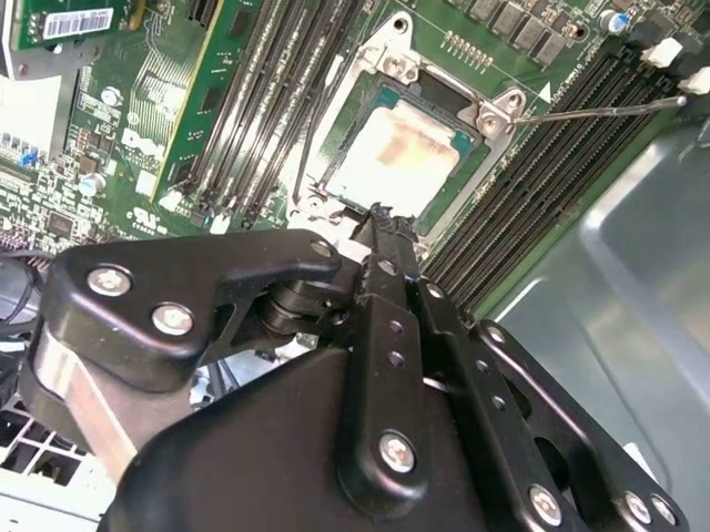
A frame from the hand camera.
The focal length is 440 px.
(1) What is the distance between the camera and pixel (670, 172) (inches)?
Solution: I'd say 7.1 inches.
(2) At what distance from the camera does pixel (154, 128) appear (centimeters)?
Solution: It's 19.3 centimeters away.
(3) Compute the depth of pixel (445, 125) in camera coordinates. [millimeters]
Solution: Around 182 millimeters.
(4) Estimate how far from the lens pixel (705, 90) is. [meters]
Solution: Around 0.160 meters.
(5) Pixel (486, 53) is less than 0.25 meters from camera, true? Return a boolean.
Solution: true
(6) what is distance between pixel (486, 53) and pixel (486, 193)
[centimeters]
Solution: ~6.0 centimeters
